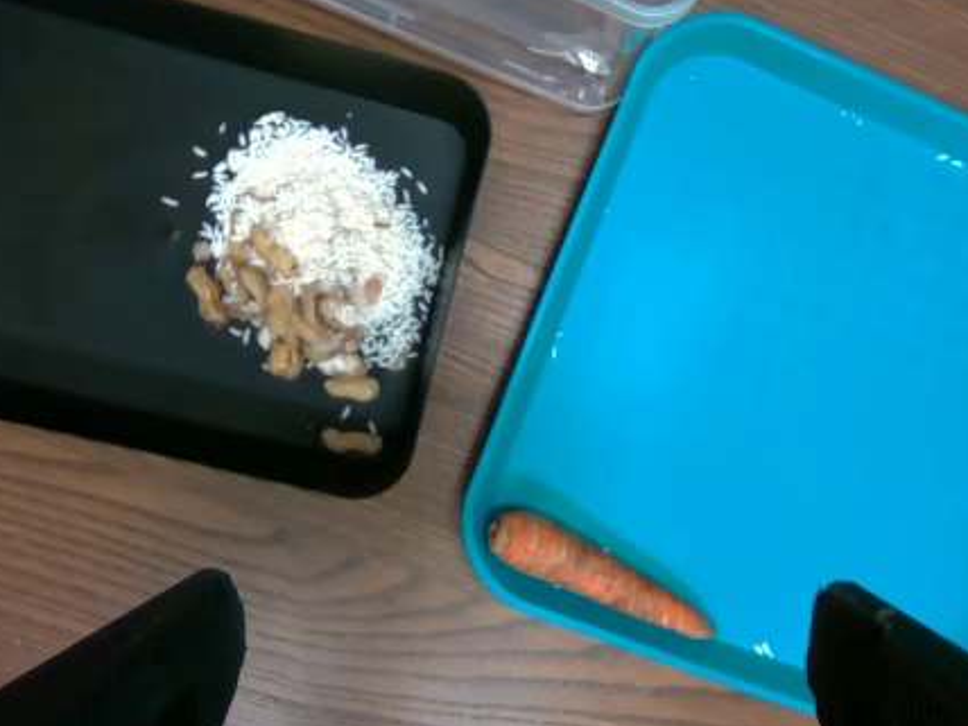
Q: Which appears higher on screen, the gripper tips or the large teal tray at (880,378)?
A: The large teal tray at (880,378)
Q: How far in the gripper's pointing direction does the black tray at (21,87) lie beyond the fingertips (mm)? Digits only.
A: 281
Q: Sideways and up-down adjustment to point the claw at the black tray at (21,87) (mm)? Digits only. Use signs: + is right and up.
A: [-233, +34]
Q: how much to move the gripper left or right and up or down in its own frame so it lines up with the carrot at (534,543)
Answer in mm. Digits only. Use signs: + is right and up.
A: [+3, -154]
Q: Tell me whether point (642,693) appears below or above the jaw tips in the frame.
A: Below
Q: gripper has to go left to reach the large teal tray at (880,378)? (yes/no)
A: No
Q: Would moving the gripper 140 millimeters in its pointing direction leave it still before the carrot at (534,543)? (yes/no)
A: Yes
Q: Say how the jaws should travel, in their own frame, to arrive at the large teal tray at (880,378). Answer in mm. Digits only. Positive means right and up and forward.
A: [+180, -106, +261]
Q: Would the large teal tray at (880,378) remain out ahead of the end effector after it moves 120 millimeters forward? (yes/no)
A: Yes
